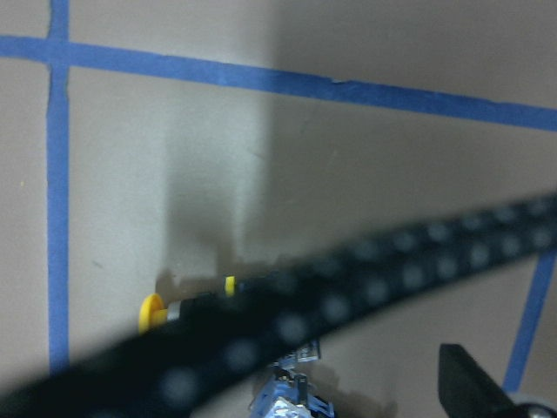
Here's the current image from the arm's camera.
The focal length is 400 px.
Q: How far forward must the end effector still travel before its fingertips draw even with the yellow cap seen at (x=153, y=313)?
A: Around 3.4 cm.
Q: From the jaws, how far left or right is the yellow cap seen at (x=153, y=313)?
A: 7.4 cm left.
